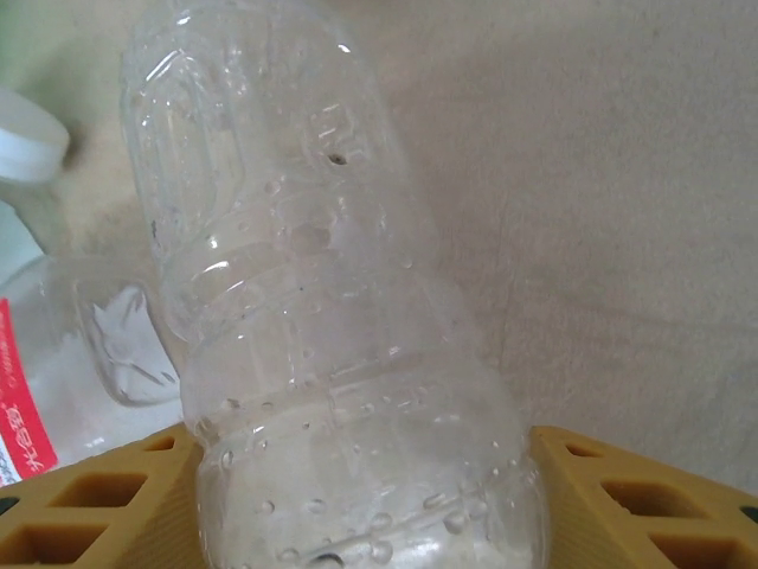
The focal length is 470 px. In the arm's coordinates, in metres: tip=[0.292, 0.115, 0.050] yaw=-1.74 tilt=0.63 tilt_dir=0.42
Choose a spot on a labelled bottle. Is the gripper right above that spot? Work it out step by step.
Labelled bottle: pixel (364, 443)
Spot straight below the gripper: (379, 450)
Offset right in the picture: about 0.009 m (as if seen from straight overhead; perspective puts the point's pixel left of the landing spot)
Offset up in the picture: about 0.009 m
Picture right, in the arm's axes = (cos(yaw), sin(yaw)) = (cos(-1.74), sin(-1.74)) = (-0.168, -0.986)
Picture up, in the arm's axes = (-sin(yaw), cos(yaw)) = (0.986, -0.168)
Move = offset right * picture right + offset up * picture up = 0.009 * (-0.168, -0.986) + 0.009 * (0.986, -0.168) = (0.007, -0.010) m
New position = tip + move = (0.292, 0.115) + (0.007, -0.010) = (0.299, 0.105) m
Length of the move = sqrt(0.007^2 + (-0.010)^2) = 0.012 m
Lined up (within 0.02 m)? 0.012 < 0.02, so yes
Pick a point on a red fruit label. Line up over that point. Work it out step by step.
Red fruit label: pixel (27, 453)
Spot straight below the gripper: (379, 450)
Offset right in the picture: about -0.100 m
Offset up in the picture: about -0.011 m
Picture right, in the arm's axes = (cos(yaw), sin(yaw)) = (cos(-1.74), sin(-1.74)) = (-0.168, -0.986)
Picture up, in the arm's axes = (-sin(yaw), cos(yaw)) = (0.986, -0.168)
Move = offset right * picture right + offset up * picture up = -0.100 * (-0.168, -0.986) + (-0.011) * (0.986, -0.168) = (0.006, 0.100) m
New position = tip + move = (0.292, 0.115) + (0.006, 0.100) = (0.298, 0.215) m
Length of the move = sqrt(0.006^2 + 0.100^2) = 0.100 m
Lined up already (within 0.02 m)? 0.100 >= 0.02, so no
